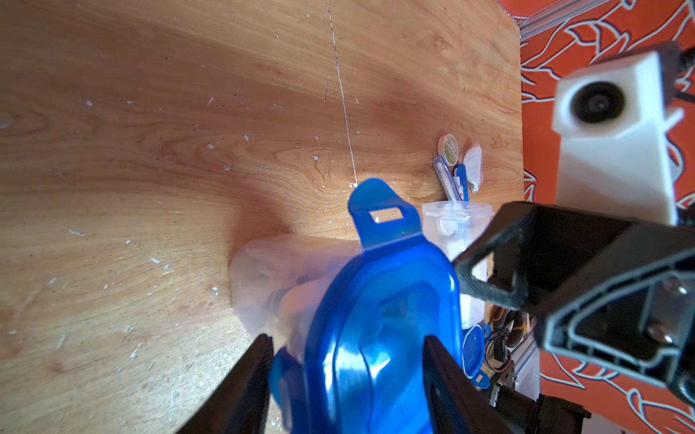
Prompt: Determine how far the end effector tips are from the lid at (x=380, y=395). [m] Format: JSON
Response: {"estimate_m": 0.022}

